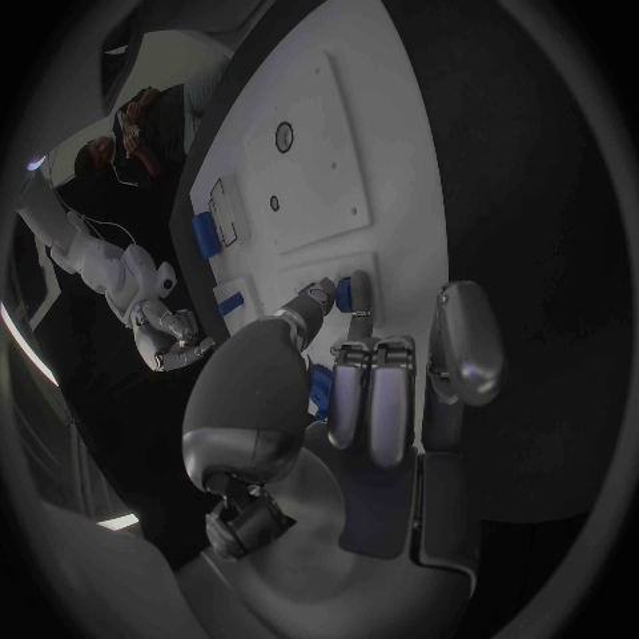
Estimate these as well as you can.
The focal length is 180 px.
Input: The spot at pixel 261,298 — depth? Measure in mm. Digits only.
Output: 250
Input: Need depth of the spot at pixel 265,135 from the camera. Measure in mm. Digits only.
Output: 129
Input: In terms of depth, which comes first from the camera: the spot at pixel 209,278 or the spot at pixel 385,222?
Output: spot at pixel 385,222
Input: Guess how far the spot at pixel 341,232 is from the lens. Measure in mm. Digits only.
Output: 131
